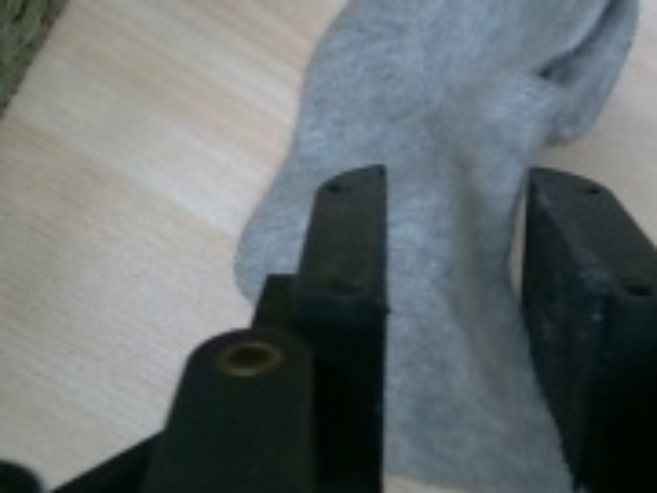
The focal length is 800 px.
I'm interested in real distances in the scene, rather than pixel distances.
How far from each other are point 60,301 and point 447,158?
0.099 m

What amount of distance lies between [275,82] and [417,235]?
66 millimetres

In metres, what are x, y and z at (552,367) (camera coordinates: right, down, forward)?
(0.026, 0.014, 0.092)

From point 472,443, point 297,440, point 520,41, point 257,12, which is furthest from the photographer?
point 257,12

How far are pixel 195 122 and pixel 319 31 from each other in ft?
0.110

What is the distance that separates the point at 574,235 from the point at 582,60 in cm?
6.6

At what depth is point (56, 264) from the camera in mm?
182

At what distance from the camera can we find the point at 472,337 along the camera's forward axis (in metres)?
0.113

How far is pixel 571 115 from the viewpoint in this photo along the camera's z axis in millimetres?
143

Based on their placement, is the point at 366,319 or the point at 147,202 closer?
the point at 366,319

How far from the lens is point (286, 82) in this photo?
171mm

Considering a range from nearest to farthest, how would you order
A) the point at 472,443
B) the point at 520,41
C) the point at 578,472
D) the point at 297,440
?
the point at 297,440 → the point at 578,472 → the point at 472,443 → the point at 520,41

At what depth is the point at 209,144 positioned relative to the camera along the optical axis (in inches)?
6.88

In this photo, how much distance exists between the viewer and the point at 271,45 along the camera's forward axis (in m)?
0.170

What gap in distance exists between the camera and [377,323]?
77 mm

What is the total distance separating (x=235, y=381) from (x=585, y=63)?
101mm

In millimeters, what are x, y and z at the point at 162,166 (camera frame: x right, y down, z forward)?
(-36, -18, 176)

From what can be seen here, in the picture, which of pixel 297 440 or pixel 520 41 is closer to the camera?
pixel 297 440

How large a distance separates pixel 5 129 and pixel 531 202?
122 mm

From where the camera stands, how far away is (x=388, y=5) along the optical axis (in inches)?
5.98

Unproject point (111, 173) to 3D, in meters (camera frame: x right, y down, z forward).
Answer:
(-0.047, -0.016, 0.178)

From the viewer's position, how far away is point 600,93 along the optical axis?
0.484 feet

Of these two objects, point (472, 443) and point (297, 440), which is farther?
point (472, 443)
